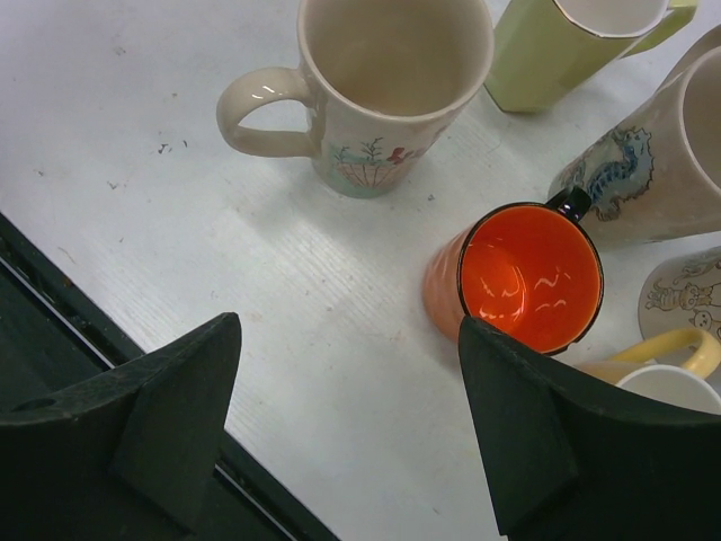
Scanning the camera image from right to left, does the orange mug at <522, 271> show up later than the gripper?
no

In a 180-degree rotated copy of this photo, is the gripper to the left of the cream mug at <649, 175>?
no

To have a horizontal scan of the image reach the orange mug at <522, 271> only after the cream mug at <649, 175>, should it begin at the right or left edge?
right

